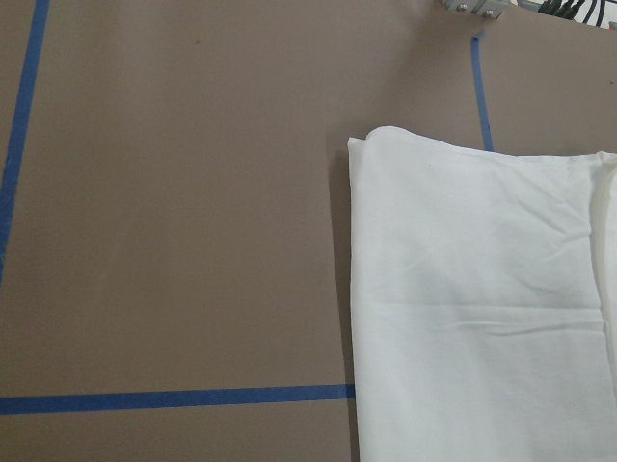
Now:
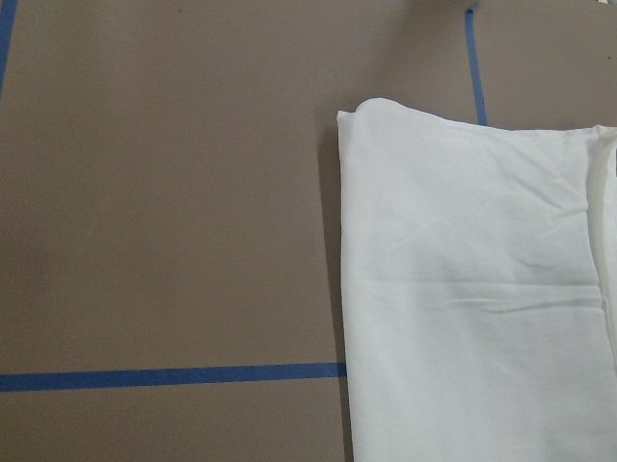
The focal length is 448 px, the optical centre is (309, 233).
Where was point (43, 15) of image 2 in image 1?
[66, 43]
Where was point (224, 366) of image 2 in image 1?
[237, 387]
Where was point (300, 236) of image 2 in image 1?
[311, 259]
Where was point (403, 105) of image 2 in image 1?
[411, 131]
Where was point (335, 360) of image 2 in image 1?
[343, 382]
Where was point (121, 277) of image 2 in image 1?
[139, 300]
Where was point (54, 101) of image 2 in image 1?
[76, 127]
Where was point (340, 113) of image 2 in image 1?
[351, 139]
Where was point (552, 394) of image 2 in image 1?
[555, 416]
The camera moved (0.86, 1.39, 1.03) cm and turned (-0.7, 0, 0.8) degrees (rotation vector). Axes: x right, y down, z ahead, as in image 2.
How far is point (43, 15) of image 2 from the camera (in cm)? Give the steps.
Same point in image 1: (66, 43)
Lens distortion: small
Without the rotation = (66, 43) rotated by (0.7, 0, -0.8) degrees = (62, 40)
Parallax in y = 40 − 15 = 25 px
Pixels from centre = 40 − 233 = -193 px
Depth = (focal length × move down − pixels from centre × move ahead) / parallax = (448 × 1.39 − (-193) × 1.03) / 25 = (622.72 − (-198.79)) / 25 = 821.51 / 25 = 32.9 cm
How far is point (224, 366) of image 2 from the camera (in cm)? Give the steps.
Same point in image 1: (237, 387)
Lens distortion: small
Without the rotation = (237, 387) rotated by (0.7, 0, -0.8) degrees = (239, 382)
Parallax in y = 382 − 366 = 16 px
Pixels from centre = 382 − 233 = 149 px
Depth = (focal length × move down − pixels from centre × move ahead) / parallax = (448 × 1.39 − 149 × 1.03) / 16 = (622.72 − 153.47) / 16 = 469.25 / 16 = 29.3 cm
